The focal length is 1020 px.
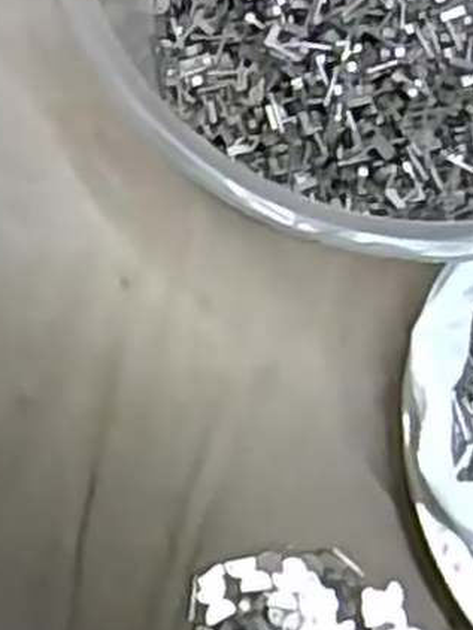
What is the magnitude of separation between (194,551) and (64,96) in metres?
0.110

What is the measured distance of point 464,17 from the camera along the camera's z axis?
23.4 cm

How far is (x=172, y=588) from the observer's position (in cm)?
22.8

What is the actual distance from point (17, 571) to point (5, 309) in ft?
0.184

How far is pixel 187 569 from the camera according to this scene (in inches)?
8.99

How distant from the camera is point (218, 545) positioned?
22.9cm

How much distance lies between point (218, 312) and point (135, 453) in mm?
36

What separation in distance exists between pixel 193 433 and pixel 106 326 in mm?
31

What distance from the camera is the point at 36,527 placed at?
0.752 feet

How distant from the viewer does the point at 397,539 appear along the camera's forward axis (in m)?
0.233

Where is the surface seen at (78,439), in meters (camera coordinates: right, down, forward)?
(-0.035, 0.027, 0.233)

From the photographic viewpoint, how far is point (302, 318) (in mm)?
240

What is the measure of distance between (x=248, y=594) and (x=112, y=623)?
2.9cm

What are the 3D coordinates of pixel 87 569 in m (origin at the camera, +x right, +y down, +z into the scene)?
(-0.032, 0.053, 0.228)

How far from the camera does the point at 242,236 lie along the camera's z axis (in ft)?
0.809

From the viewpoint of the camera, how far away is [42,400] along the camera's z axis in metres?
0.234

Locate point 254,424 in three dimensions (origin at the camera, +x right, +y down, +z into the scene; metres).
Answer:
(0.004, 0.024, 0.234)

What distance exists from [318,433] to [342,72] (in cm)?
8.3
